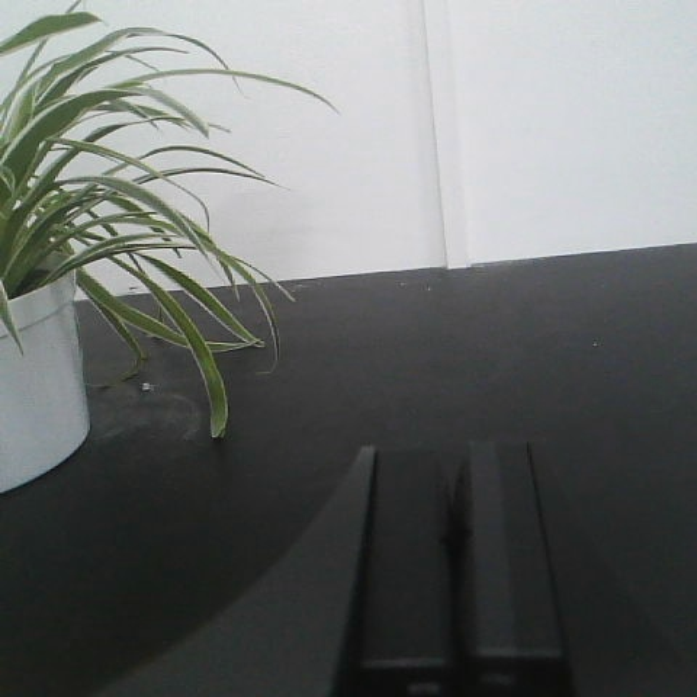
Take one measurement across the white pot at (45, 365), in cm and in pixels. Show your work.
Physical span: about 13.0 cm
Opposite edges: (45, 286), (45, 474)
Span in the image = 474 - 286 = 188 px
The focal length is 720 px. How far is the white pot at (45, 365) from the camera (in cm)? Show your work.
Depth = focal length * physical span / span in the image = 720 * 13.0 / 188 = 49.8 cm
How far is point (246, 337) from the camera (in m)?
0.681
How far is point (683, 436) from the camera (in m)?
0.475
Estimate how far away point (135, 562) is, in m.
0.397
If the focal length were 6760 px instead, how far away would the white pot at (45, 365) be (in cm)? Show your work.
Depth = focal length * physical span / span in the image = 6760 * 13.0 / 188 = 467.4 cm
